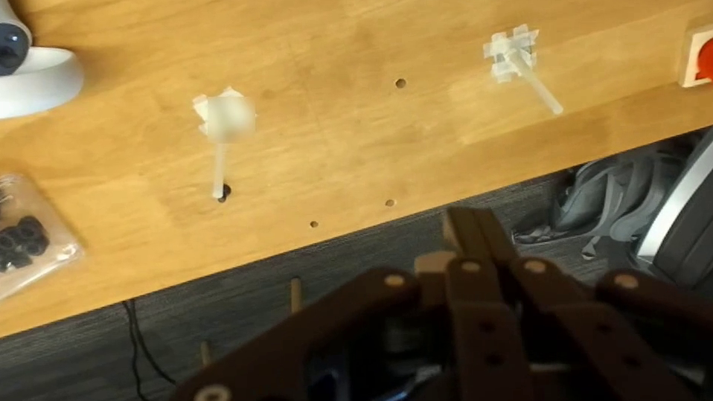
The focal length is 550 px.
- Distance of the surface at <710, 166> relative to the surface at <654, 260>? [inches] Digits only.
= 8.7
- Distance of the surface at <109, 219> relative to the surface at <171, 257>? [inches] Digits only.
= 2.9
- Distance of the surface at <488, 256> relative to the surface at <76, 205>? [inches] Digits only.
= 18.5
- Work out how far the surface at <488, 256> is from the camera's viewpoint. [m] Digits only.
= 0.135
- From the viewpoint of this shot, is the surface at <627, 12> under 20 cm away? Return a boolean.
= false
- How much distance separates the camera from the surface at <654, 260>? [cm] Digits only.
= 106.7
